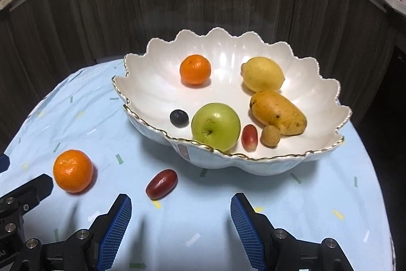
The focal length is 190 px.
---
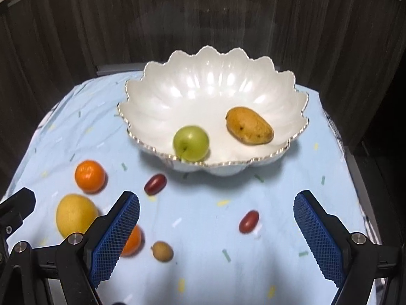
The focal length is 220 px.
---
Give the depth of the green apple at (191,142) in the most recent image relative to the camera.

~10.8 inches

